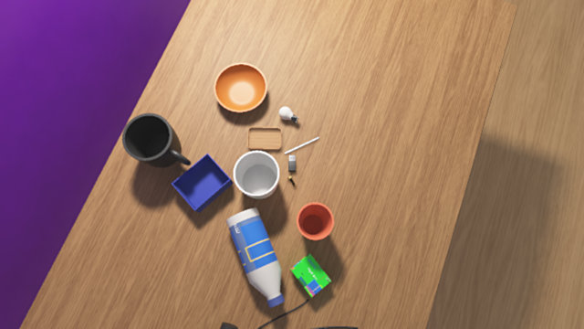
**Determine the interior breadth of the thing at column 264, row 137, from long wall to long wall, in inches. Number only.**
1.7

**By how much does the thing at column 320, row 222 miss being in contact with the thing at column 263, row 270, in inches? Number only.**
2.4

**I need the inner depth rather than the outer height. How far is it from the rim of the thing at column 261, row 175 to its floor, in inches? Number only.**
2.8

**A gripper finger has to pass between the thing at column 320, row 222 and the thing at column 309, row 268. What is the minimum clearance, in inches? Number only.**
1.1

